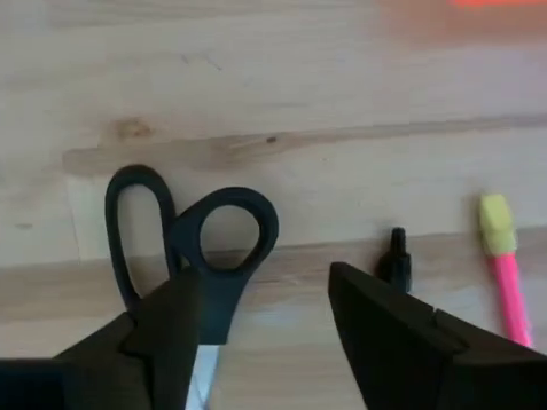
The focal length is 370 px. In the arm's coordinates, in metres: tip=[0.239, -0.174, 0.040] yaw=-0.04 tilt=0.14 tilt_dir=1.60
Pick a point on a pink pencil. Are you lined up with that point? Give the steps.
Pink pencil: pixel (503, 269)
Where the gripper would land: (254, 231)
Offset right in the image ≈ 0.109 m
Offset up in the image ≈ -0.018 m
Image right, in the arm's axes = (cos(yaw), sin(yaw)) = (cos(-0.04), sin(-0.04)) = (0.999, -0.040)
Image up, in the arm's axes = (-sin(yaw), cos(yaw)) = (0.040, 0.999)
Move = offset right × image right + offset up × image up = 0.109 × (0.999, -0.040) + (-0.018) × (0.040, 0.999) = (0.108, -0.022) m
Goal = tip + move = (0.239, -0.174) + (0.108, -0.022) = (0.347, -0.196) m
Length of the move = √(0.108² + (-0.022)²) = 0.110 m
Lined up (within 0.02 m)? 0.110 ≥ 0.02, so no
